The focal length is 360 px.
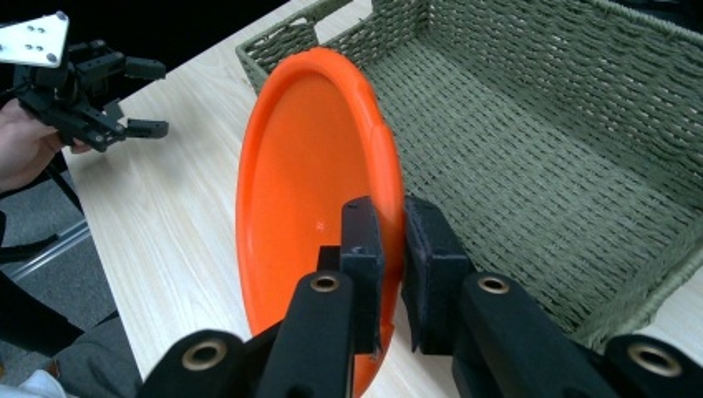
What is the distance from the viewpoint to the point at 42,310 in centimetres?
53.2

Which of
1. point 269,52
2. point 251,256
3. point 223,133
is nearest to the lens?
point 251,256

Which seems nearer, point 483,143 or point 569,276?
point 569,276

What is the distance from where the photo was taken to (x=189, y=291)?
0.37 meters

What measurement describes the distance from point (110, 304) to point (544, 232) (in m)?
1.31

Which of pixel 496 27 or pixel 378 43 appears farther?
pixel 378 43

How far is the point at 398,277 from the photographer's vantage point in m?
0.09

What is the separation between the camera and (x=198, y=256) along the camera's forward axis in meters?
0.39

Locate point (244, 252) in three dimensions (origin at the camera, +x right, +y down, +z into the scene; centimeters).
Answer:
(-7.5, 3.8, 25.4)

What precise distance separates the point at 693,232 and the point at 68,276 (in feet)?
5.26

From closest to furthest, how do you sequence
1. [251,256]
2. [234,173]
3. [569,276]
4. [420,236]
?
[420,236] → [251,256] → [569,276] → [234,173]

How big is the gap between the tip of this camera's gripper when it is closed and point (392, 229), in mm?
18

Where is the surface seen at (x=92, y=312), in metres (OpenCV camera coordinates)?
(-0.844, 0.371, 1.165)

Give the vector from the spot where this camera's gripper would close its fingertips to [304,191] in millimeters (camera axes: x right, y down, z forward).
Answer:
(-36, -11, 101)

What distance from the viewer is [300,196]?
0.22 m

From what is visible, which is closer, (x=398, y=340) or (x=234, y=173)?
(x=398, y=340)

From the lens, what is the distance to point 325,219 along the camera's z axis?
0.20 metres

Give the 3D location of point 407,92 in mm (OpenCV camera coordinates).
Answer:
(69, -132, 446)

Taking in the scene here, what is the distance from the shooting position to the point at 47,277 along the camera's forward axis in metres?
1.26

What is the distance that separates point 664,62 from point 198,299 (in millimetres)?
467

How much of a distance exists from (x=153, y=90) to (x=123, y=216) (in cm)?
22.5

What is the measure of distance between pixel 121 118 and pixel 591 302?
2.028 ft

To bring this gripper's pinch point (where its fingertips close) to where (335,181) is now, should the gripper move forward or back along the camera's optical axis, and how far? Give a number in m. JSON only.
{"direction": "forward", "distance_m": 0.074}

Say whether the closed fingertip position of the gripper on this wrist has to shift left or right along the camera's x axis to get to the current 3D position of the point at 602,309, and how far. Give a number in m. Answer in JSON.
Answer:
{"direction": "right", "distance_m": 0.184}

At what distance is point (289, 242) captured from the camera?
0.739ft

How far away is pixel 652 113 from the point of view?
0.32 m

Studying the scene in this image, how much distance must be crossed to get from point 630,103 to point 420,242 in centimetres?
36.4
